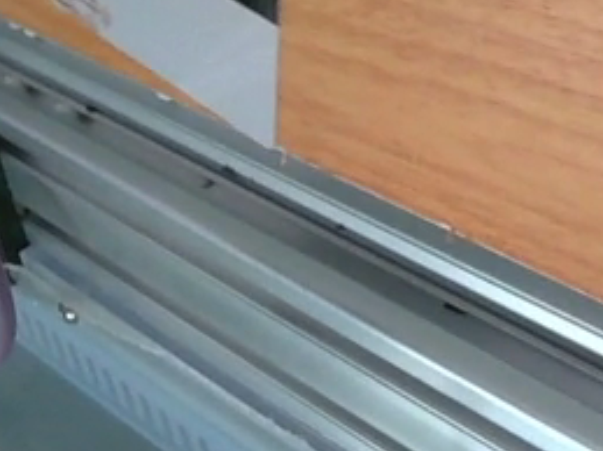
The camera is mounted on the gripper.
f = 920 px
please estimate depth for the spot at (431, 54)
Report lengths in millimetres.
around 169 millimetres
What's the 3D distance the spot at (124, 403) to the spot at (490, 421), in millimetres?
around 193 millimetres
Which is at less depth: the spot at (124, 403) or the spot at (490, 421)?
the spot at (490, 421)
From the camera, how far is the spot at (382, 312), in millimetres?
around 232 millimetres
